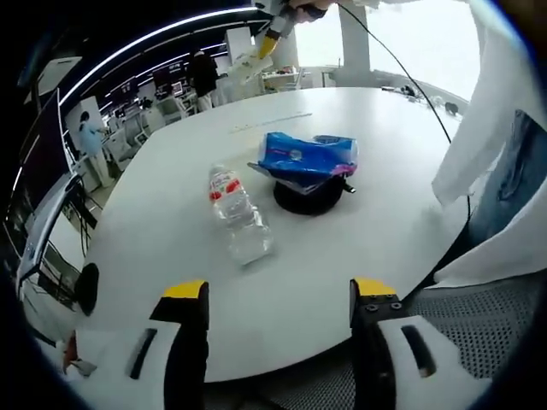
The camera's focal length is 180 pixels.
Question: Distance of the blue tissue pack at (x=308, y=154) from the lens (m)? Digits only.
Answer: 0.255

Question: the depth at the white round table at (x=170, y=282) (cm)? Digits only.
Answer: 18.6

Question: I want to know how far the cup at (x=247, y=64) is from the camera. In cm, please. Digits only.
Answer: 27.4

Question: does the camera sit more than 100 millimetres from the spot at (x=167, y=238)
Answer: yep

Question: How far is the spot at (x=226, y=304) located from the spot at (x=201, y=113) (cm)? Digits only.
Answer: 107.1

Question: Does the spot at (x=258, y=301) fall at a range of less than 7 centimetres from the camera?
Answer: nope

